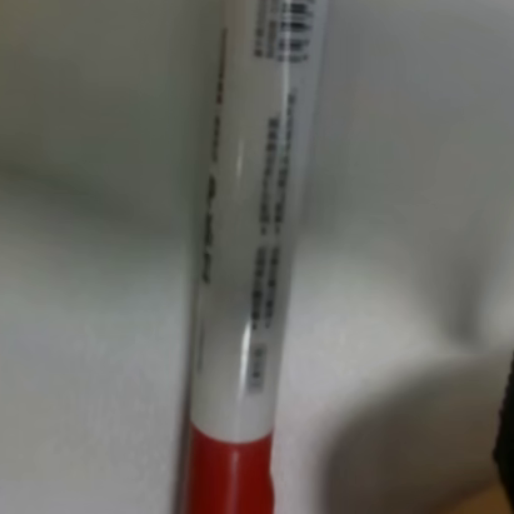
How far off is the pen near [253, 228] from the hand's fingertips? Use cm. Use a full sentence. The distance separating the pen near [253, 228] from the fingertips is 3 centimetres.
